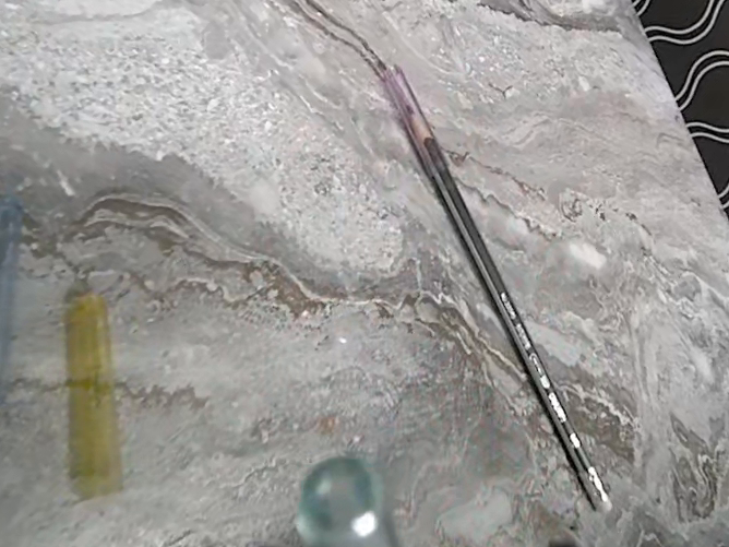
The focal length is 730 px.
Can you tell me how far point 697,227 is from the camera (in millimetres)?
468

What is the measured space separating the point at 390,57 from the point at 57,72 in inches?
5.77

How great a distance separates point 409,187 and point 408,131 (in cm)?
2.4

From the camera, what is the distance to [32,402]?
0.629ft

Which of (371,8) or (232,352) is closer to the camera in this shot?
(232,352)

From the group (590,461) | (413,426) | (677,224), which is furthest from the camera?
(677,224)

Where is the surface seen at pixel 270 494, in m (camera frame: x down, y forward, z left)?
(0.059, 0.226, 0.027)

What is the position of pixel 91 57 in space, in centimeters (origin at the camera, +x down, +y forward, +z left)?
(-6.3, 22.5, 8.3)

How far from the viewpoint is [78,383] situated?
0.20m

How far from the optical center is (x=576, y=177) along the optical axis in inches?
15.30

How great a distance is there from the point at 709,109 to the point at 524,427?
36.3 centimetres

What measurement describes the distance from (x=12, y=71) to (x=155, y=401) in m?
0.10

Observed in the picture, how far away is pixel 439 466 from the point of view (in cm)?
27.1

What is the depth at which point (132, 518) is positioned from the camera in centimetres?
20.0

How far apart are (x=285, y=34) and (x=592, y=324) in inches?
7.74

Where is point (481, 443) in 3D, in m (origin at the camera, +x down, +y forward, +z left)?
(0.059, 0.287, -0.046)

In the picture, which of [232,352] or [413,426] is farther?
[413,426]

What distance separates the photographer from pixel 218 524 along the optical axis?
0.703ft

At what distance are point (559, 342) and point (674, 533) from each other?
0.343ft

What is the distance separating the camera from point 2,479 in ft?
0.60

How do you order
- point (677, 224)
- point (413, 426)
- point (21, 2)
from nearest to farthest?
point (21, 2) → point (413, 426) → point (677, 224)

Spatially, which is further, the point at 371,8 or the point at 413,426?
the point at 371,8

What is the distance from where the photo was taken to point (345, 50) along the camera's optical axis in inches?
11.76
